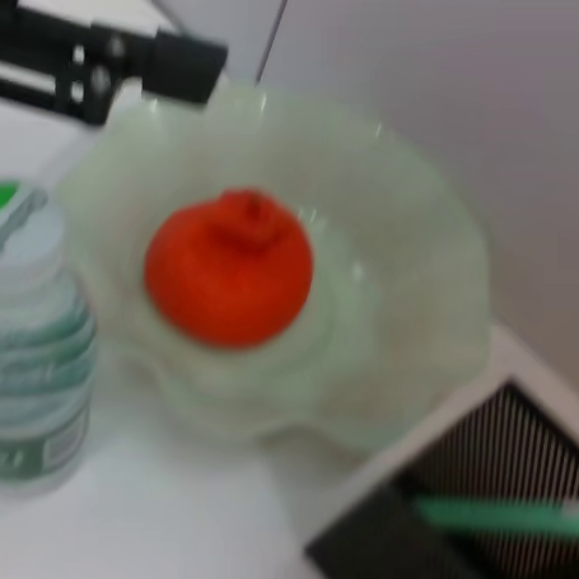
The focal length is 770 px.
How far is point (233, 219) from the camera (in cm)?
36.1
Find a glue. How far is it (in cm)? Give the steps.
Location: (502, 516)
Opposite edges: (496, 532), (497, 499)
Size in the image = sqrt((497 - 496)^2 + (532 - 499)^2) = 33 px
Actual size ≈ 1.3 cm
Depth = focal length * actual size / size in the image = 770 * 1.3 / 33 = 30.3 cm
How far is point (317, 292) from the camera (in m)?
0.426
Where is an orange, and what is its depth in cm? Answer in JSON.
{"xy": [230, 267], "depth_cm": 36.8}
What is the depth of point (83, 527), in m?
0.345
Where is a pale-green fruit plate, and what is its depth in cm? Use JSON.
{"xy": [400, 228], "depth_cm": 42.2}
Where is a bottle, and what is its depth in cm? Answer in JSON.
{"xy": [13, 369], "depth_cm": 24.6}
